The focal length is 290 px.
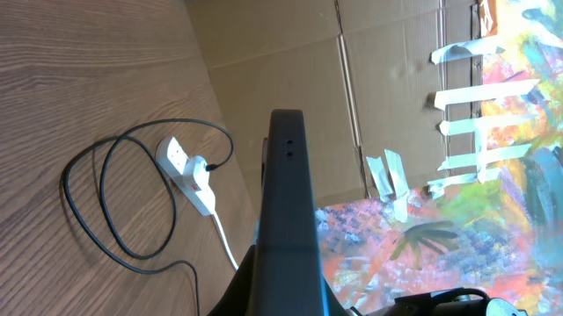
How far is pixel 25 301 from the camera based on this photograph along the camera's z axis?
251 mm

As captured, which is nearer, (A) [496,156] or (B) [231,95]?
(B) [231,95]

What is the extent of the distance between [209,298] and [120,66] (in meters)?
0.474

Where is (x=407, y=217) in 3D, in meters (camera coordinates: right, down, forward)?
(0.505, 0.238, 1.148)

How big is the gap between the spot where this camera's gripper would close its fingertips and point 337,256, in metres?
1.222

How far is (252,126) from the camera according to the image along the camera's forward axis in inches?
39.48

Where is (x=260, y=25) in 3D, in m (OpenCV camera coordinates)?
(-0.067, -0.413, 0.886)

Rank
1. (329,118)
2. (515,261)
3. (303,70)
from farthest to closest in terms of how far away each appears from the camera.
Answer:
1. (515,261)
2. (329,118)
3. (303,70)

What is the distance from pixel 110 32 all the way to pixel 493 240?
4.836ft

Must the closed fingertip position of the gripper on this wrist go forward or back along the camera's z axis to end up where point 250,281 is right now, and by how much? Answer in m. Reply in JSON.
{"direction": "back", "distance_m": 0.028}

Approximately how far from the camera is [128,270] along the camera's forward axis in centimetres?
38.2

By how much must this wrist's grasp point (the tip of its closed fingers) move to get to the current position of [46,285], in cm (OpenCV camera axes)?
(-22.5, 8.9, 17.6)

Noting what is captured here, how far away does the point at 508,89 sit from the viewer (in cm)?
94.5

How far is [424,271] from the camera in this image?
4.121 feet

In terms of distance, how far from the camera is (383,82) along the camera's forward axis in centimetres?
94.0

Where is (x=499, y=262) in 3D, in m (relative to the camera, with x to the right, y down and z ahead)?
(0.937, 0.449, 1.221)

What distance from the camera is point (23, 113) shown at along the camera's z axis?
288 millimetres

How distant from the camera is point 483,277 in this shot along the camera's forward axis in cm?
125.8

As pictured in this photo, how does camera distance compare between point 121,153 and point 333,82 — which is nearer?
point 121,153

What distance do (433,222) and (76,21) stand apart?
1263mm

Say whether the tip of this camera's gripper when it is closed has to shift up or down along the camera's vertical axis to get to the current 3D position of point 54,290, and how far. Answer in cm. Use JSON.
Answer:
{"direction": "down", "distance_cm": 9.6}

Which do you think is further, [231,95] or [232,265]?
[231,95]

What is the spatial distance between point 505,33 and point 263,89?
77.8 centimetres

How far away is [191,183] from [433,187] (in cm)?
93.0

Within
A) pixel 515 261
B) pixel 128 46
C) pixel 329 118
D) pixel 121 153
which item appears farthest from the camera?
pixel 515 261

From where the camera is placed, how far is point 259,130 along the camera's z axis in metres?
1.007

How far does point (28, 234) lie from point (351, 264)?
3.890ft
